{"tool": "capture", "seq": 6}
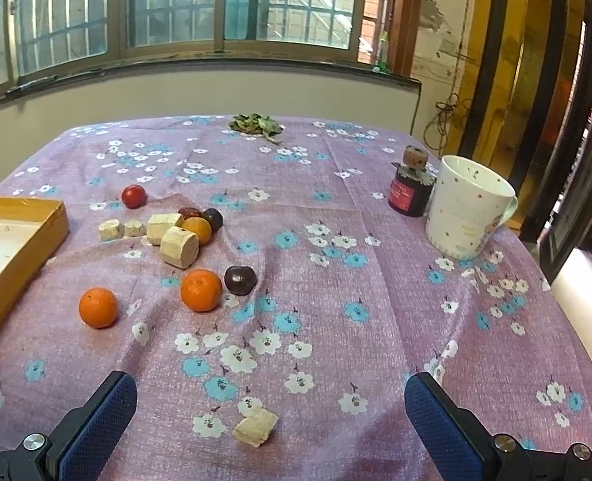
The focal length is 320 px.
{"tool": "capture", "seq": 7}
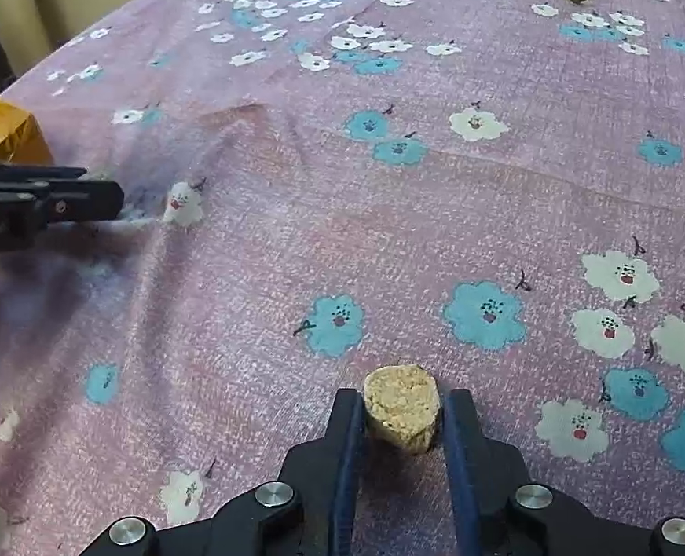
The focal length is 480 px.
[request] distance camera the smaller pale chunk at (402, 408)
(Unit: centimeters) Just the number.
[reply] 11.7
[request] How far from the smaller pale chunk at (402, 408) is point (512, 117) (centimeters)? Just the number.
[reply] 15.5
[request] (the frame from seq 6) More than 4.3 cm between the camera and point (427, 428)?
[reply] Yes
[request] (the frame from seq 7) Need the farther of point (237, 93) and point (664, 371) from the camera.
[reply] point (237, 93)
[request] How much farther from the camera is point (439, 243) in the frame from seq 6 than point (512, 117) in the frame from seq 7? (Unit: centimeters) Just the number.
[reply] 16.2
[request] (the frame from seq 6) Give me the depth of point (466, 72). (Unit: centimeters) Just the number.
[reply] 124.3
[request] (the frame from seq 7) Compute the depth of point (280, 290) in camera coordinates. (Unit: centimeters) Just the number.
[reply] 16.3
